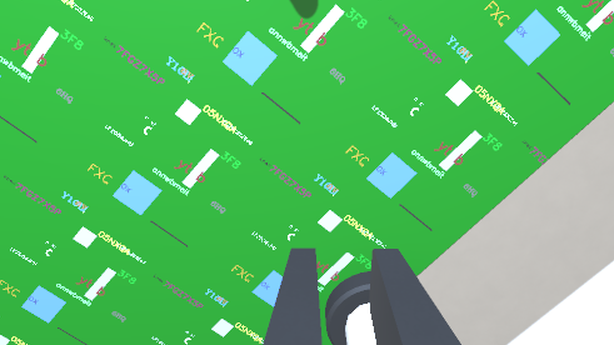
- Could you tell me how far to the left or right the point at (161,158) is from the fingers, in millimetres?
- Something like 123 millimetres left.
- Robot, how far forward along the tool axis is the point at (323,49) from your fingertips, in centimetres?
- Around 26.8 centimetres to go.
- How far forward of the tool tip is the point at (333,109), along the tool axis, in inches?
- The point at (333,109): 10.6 inches.
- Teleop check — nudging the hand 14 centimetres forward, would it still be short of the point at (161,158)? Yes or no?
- Yes.
